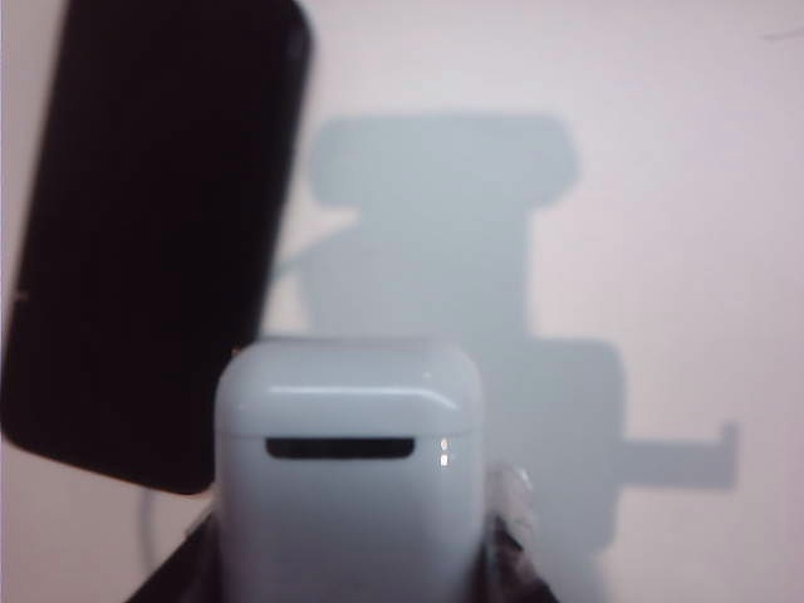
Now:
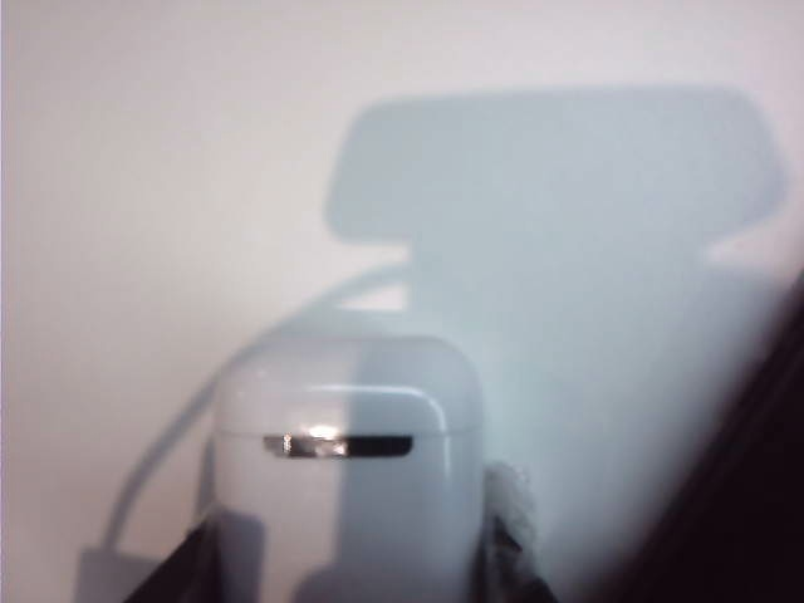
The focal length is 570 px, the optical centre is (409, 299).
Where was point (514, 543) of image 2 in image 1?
on the gripper
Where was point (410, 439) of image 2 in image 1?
moved
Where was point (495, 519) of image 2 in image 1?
on the gripper
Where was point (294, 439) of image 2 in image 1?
moved
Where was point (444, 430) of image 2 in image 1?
moved
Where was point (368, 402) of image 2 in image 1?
moved
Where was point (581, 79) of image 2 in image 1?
out of view
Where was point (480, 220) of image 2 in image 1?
out of view
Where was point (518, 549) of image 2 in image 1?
on the gripper
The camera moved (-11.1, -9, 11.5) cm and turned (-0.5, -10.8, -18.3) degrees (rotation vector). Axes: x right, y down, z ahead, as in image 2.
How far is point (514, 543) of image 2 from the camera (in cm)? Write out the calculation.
Match in image 1: it moves with the camera, so can't triangulate
Depth ~ 8.9 cm
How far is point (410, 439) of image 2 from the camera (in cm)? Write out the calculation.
Match in image 1: it moved, so can't triangulate
Depth ~ 8.8 cm
